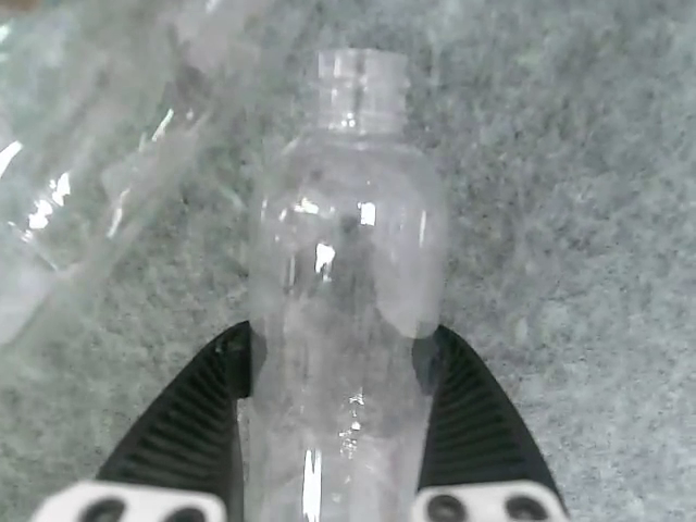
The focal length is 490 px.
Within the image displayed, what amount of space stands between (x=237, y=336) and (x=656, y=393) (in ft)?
0.417

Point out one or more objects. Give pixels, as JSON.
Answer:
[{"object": "uncapped clear bottle", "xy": [348, 250]}]

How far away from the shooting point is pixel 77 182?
0.379 feet

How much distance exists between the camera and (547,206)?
0.128 meters

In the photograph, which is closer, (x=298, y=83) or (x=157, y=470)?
(x=157, y=470)

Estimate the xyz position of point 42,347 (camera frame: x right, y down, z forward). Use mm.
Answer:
(-82, 22, 128)

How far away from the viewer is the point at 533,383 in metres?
0.146

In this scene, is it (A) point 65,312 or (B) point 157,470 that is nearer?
(B) point 157,470

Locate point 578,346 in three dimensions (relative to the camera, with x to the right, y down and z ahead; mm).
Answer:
(64, 25, 143)

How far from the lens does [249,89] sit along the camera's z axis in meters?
0.112

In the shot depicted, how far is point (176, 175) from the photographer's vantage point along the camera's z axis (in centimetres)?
11.7

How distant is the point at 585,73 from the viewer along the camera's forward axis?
11.8 centimetres

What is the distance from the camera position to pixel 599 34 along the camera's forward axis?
4.54 inches

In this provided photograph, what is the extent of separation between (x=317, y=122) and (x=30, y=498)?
136 mm

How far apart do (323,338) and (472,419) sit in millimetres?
45

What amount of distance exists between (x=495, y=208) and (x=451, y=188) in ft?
0.043

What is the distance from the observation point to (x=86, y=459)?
0.140 meters
